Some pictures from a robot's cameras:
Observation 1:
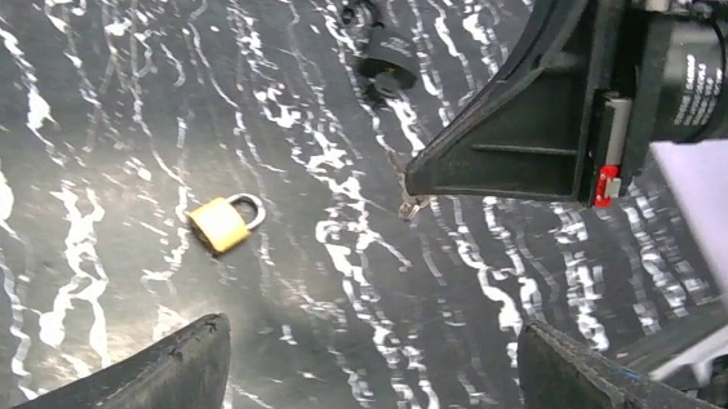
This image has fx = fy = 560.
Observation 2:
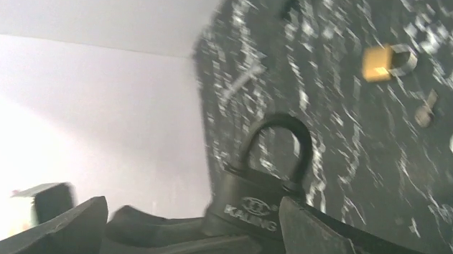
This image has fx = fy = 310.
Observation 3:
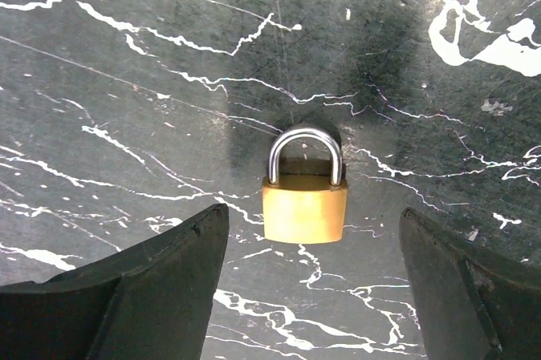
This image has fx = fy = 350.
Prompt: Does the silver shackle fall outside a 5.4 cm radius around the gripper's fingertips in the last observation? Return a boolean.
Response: false

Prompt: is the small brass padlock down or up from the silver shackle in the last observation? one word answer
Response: down

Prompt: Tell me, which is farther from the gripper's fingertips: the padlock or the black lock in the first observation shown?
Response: the black lock

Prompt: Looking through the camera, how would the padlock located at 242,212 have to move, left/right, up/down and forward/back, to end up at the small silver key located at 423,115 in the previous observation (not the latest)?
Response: 21.2 cm to the right, then 8.1 cm up, then 13.7 cm forward

